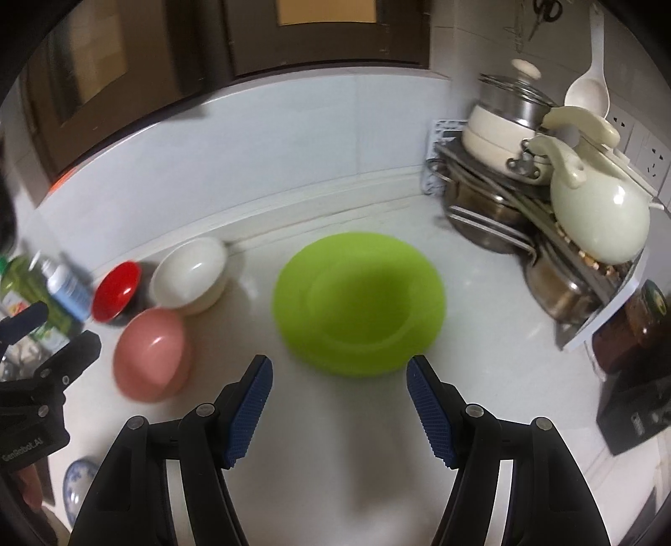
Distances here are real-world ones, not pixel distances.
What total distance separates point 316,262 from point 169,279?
227 millimetres

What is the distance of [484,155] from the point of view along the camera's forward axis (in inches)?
11.24

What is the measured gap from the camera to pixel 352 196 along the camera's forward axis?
0.42m

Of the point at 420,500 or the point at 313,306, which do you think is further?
the point at 313,306

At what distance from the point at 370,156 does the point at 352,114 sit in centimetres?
8.4

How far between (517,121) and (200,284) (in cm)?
51.6

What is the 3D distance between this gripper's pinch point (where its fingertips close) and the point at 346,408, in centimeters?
14.5

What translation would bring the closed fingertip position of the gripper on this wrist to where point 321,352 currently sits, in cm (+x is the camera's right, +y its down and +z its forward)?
(-2.1, 3.3, 14.5)

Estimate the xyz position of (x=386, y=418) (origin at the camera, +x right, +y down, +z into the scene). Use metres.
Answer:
(0.049, 0.132, 0.236)

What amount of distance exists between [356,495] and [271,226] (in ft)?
1.30

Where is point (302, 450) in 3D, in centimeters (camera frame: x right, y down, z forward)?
(-3.7, 16.1, 21.9)

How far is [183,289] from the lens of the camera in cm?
34.5

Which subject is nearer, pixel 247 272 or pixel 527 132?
pixel 527 132

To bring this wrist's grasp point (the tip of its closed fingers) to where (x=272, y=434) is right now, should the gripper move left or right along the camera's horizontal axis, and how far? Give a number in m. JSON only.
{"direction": "left", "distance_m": 0.070}

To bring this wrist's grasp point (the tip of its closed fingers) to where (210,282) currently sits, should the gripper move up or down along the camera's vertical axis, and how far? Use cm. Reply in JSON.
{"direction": "up", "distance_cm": 4.6}

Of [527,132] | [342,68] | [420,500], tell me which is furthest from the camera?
[342,68]

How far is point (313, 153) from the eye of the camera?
0.35m

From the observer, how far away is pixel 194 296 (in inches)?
13.55

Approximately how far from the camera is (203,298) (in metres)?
0.29

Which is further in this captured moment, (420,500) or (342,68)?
(342,68)

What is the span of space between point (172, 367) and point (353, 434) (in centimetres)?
23.1

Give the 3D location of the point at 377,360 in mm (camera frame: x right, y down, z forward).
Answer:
(41, 77, 265)

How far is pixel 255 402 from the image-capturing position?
85 mm

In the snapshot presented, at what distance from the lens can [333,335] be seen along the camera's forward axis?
0.966 feet

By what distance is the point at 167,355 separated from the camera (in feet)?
0.89

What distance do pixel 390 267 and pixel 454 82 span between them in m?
0.35

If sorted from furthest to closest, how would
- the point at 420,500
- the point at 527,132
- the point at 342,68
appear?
the point at 342,68 > the point at 527,132 > the point at 420,500
